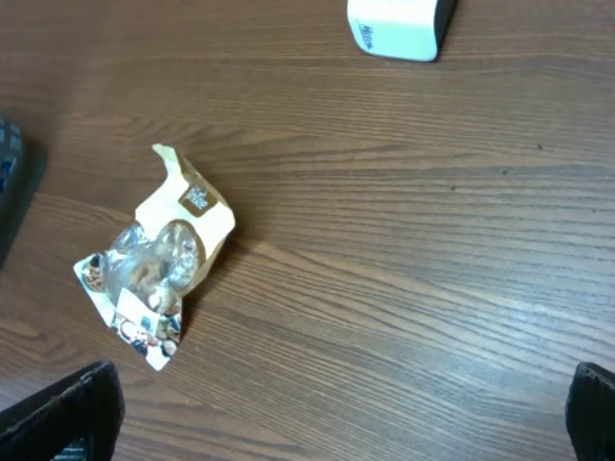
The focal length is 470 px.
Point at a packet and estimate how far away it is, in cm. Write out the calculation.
Pixel: (138, 278)
Edges: (112, 328), (207, 183)
Size in the image = sqrt((207 - 112)**2 + (328 - 183)**2) = 173 px
True size ~ 17.7 cm
Distance from the camera = focal length * true size / size in the image = 470 * 17.7 / 173 = 48.1 cm
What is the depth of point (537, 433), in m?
0.335
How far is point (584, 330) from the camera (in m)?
0.343
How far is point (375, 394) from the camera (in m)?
0.386
